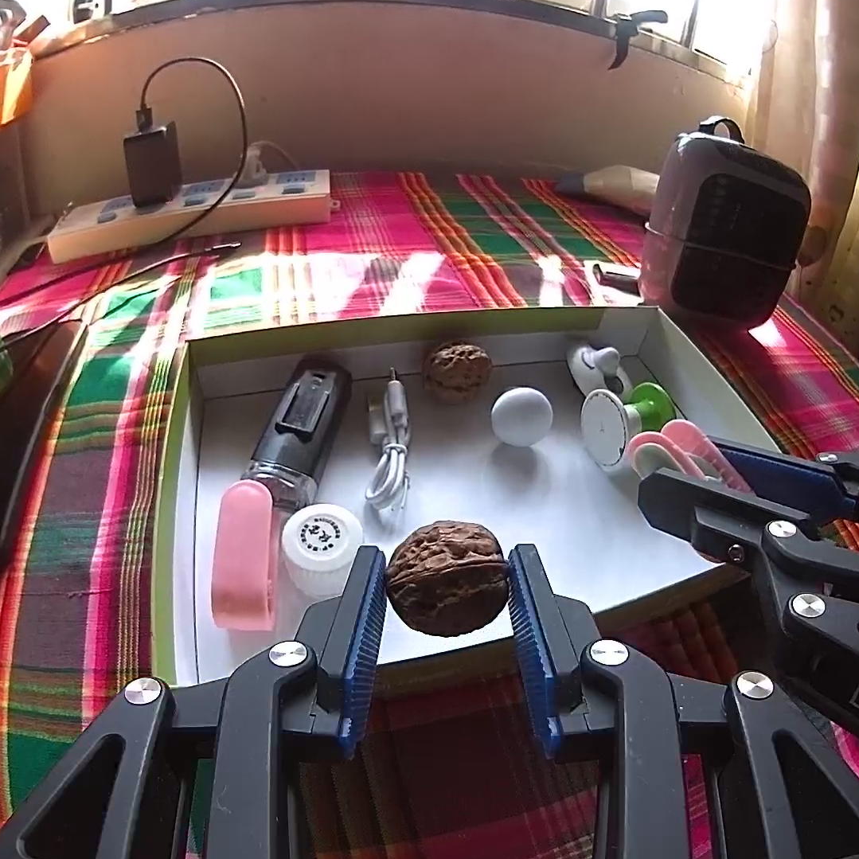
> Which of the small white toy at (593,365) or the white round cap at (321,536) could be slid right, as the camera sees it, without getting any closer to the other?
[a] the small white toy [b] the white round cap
[a] the small white toy
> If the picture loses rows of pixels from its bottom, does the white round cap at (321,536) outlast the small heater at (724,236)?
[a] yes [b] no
[b] no
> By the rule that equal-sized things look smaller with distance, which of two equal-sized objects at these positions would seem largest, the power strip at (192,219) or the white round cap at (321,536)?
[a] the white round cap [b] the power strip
[a] the white round cap
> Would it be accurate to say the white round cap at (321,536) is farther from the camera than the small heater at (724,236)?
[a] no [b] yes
[a] no
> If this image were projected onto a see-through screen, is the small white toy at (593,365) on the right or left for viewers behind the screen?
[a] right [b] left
[b] left
